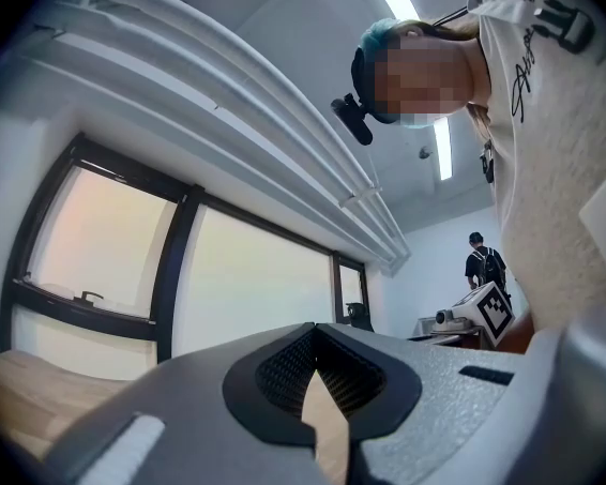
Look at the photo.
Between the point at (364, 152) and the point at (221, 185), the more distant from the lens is the point at (364, 152).
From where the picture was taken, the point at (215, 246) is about 1.08m away.
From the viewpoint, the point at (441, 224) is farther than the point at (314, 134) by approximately 1.74m.
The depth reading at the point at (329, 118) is 1.86m.
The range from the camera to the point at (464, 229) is 2.26m.
